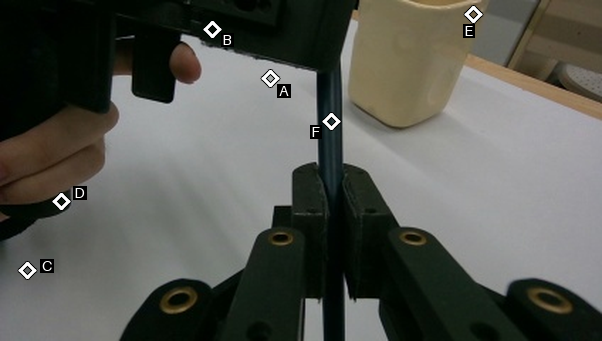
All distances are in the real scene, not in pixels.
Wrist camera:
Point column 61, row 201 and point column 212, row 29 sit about 5 inches from each other.
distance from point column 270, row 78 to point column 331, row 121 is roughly 12 inches
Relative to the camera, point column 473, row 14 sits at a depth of 9 inches.
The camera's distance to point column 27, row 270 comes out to 7 inches.
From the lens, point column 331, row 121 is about 3 inches away.
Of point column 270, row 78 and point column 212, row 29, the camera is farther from point column 270, row 78.
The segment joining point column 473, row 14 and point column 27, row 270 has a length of 14 inches.
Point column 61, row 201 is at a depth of 6 inches.
